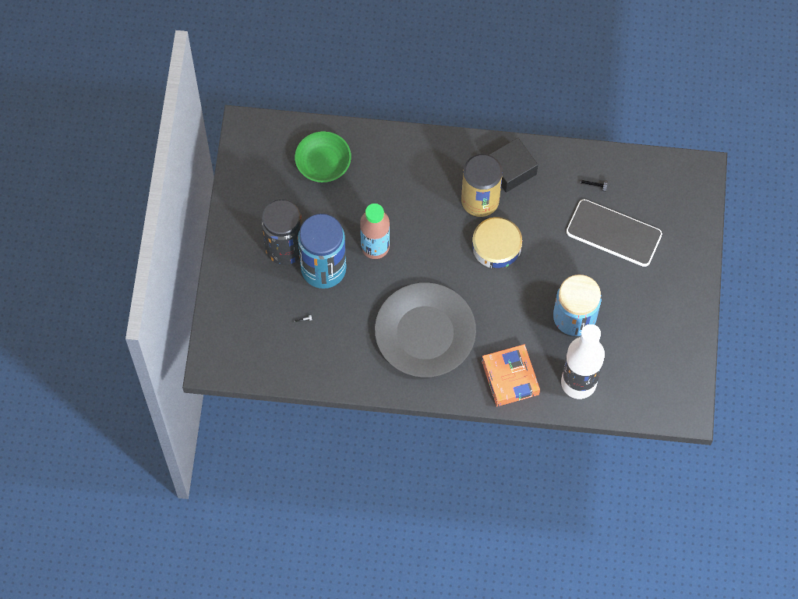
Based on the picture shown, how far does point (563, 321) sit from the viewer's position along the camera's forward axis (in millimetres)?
3515

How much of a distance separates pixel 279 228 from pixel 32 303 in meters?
0.969

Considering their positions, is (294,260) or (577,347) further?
(294,260)

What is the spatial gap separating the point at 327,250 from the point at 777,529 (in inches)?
47.33

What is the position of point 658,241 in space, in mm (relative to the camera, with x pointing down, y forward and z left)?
(-100, 3618, -446)

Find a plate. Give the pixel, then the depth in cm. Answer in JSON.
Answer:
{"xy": [425, 330], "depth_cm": 355.9}

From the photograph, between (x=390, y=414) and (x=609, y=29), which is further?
(x=609, y=29)

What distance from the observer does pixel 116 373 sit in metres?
4.220

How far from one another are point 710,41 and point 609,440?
930 mm

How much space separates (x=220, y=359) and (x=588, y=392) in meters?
0.620

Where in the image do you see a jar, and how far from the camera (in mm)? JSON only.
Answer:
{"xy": [281, 232], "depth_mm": 3484}

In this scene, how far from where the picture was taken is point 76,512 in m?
4.113

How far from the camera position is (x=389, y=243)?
3.600 m

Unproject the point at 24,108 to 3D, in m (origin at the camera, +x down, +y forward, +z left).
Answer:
(-0.403, 4.439, 0.791)

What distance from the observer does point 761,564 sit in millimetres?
4081

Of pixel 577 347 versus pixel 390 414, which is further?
pixel 390 414

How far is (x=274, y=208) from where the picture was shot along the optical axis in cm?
349.9

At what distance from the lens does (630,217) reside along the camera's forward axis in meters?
3.634

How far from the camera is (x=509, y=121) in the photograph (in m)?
4.433
